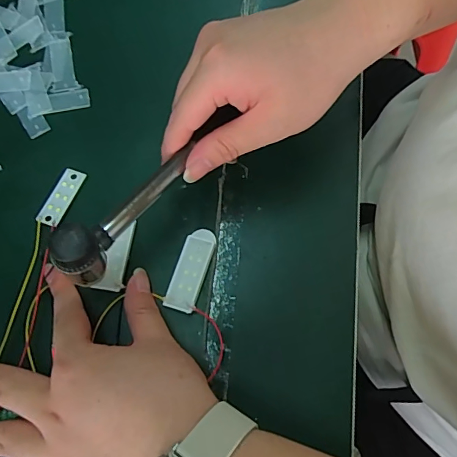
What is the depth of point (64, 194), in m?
0.306
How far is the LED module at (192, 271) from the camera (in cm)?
29.0
